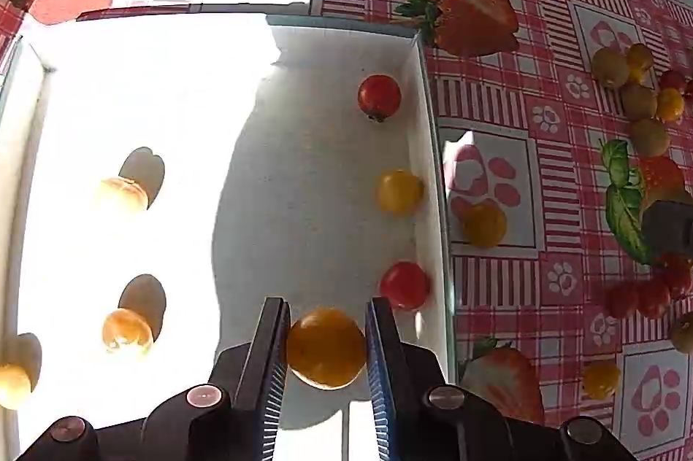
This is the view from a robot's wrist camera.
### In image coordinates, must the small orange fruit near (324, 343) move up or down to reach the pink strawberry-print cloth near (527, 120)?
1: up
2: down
1

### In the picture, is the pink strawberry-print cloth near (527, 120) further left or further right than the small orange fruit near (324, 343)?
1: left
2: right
2

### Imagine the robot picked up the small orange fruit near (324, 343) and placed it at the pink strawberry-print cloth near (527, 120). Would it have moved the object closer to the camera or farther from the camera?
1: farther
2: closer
1

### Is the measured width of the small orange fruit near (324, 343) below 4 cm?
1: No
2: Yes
2

